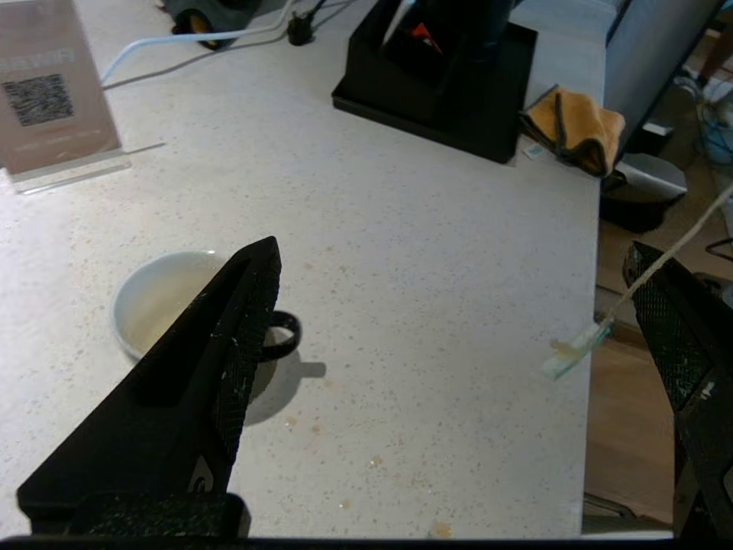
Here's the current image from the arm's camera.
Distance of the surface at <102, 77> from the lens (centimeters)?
57.5
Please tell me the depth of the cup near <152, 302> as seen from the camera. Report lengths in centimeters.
34.3
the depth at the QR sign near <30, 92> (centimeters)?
44.0
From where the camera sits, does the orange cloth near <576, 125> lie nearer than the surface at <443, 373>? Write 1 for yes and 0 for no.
0
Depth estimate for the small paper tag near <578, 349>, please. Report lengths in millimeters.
471
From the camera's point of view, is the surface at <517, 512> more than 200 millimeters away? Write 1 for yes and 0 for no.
1
